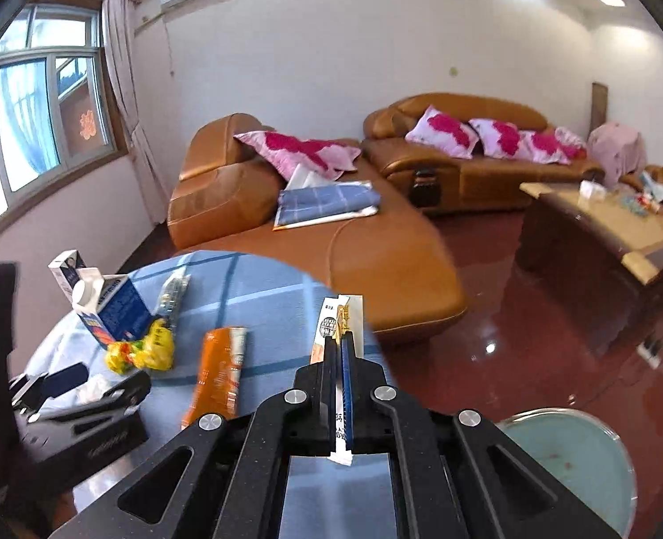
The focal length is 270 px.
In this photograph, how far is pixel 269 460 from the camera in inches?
2.06

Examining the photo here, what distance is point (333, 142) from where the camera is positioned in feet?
5.55

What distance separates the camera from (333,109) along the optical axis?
208.5cm

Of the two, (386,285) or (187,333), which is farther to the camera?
(386,285)

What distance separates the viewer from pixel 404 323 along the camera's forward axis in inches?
26.19

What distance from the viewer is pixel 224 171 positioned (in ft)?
3.33

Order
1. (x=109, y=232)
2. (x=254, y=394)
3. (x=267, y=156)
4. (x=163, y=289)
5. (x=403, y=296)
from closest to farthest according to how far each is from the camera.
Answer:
1. (x=254, y=394)
2. (x=163, y=289)
3. (x=403, y=296)
4. (x=267, y=156)
5. (x=109, y=232)

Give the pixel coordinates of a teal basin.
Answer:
(572, 466)

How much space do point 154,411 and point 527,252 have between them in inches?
59.06

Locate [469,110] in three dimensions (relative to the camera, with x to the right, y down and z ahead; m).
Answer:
(1.173, -1.365, 1.837)

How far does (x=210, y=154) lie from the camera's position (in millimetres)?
1105

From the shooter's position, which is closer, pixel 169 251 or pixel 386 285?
pixel 386 285

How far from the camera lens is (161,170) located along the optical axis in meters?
2.10

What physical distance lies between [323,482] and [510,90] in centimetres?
334.2

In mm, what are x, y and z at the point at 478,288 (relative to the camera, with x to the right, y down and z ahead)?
(690, 85, 1157)

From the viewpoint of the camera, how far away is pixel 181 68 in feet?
5.42

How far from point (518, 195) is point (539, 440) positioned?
196.8 centimetres

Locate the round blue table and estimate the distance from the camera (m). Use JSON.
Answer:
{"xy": [271, 293], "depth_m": 0.309}

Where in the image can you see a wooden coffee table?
[603,222]

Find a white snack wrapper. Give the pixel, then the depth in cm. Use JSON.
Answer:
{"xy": [340, 320], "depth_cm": 12.6}

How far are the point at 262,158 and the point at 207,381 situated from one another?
1.24m
